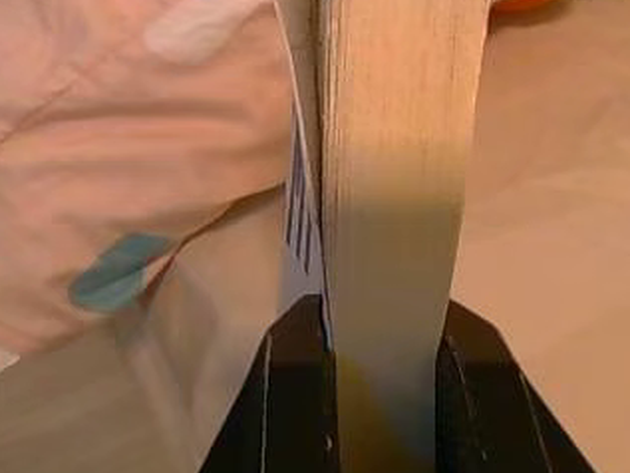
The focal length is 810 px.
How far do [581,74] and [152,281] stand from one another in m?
0.222

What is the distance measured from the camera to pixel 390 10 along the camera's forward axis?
0.082 metres

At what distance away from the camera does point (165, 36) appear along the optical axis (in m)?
0.278

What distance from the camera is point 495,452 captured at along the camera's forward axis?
0.244 feet

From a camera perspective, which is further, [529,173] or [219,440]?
[529,173]

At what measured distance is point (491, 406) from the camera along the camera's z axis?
79 millimetres

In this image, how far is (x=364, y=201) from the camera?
8.4 centimetres

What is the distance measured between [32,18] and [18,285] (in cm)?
9.5

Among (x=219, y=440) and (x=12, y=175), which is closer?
(x=219, y=440)

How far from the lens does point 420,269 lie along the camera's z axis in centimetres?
8.5

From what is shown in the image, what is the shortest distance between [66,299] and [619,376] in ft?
0.644

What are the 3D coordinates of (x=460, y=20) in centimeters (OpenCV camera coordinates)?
(1.5, -2.2, 8.3)

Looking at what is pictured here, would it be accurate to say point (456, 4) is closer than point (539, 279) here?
Yes

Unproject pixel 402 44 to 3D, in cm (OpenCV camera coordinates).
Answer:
(0.9, -2.0, 8.3)

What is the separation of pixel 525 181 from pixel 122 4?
176mm

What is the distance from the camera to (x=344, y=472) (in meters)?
0.088

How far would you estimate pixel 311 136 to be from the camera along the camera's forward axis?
90mm
